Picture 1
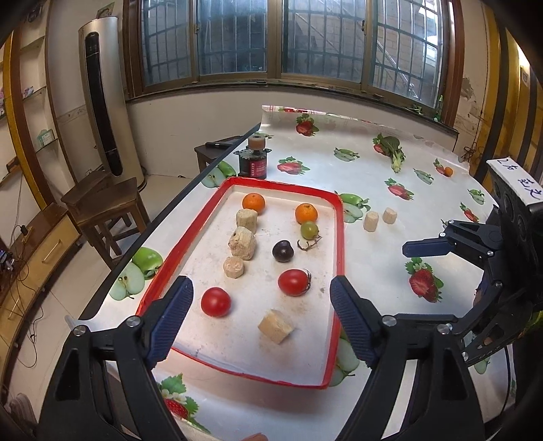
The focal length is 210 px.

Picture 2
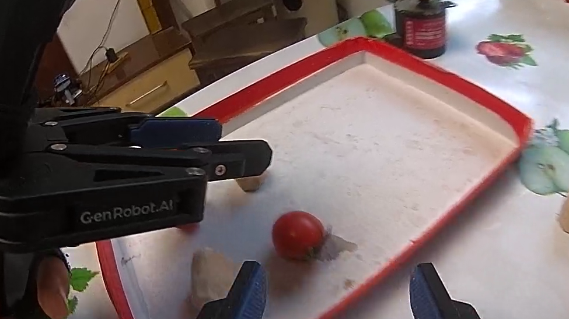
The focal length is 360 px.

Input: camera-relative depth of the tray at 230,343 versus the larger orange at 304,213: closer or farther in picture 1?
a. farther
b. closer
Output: b
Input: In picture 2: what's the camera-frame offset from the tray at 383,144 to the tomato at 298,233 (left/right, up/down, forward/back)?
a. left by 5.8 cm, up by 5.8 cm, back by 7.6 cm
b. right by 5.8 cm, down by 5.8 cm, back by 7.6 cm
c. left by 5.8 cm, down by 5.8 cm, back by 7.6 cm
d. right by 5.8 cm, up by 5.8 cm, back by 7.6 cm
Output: c
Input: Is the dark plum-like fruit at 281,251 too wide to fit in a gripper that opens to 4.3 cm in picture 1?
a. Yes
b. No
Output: b
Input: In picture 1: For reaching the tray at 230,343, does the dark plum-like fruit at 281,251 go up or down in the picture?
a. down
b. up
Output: a
